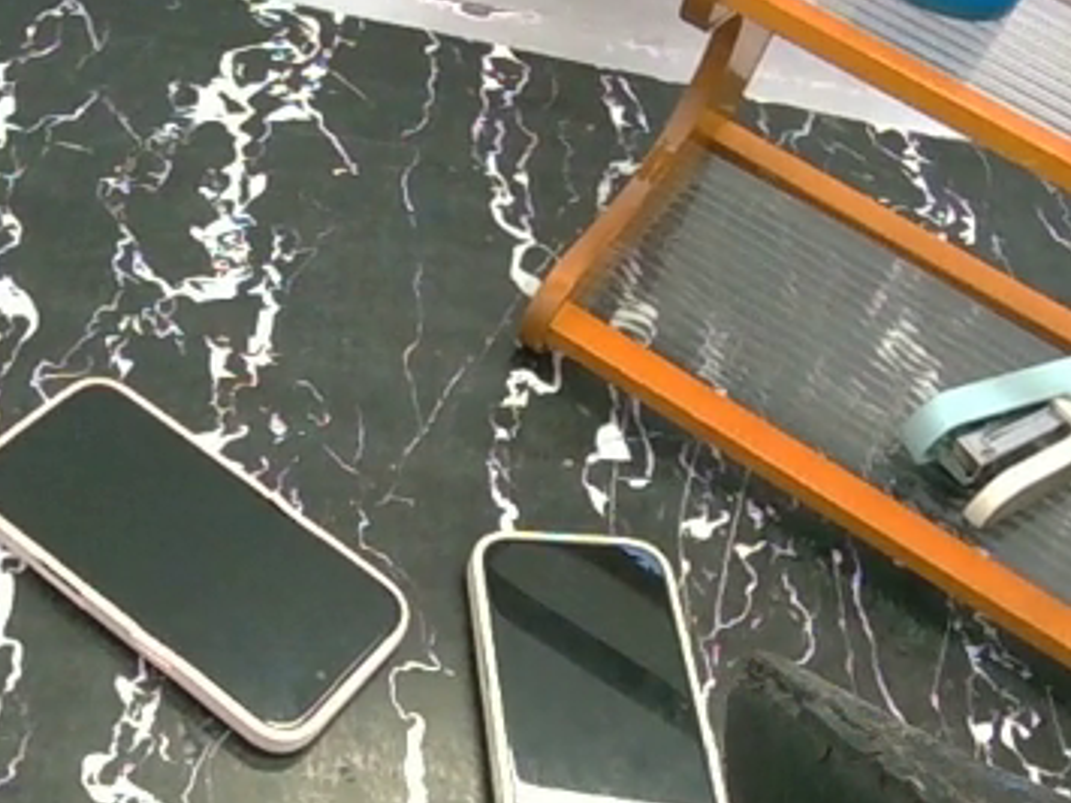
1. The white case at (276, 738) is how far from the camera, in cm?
41 centimeters
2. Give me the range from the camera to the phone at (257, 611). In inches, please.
17 inches
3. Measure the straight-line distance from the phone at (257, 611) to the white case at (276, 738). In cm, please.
5 centimeters
